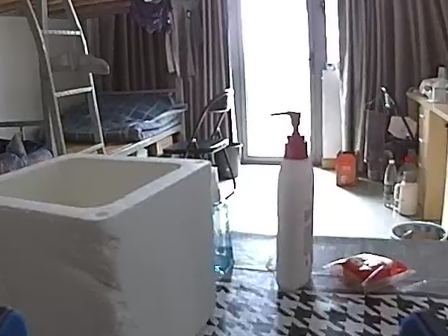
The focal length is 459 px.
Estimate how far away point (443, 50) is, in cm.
339.3
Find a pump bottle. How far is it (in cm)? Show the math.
Position in the image: (295, 211)
Edge pixels: (293, 291), (297, 113)
Span in pixels = sqrt((297 - 293)^2 + (291 - 113)^2) = 178 px
Actual span: about 19.9 cm
Depth = focal length * actual span / span in pixels = 459 * 19.9 / 178 = 51.3 cm
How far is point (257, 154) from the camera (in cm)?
429.5
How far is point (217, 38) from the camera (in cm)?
390.1
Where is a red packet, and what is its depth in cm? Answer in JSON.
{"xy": [369, 269], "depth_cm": 49.4}
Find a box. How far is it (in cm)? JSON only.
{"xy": [93, 271], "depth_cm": 29.9}
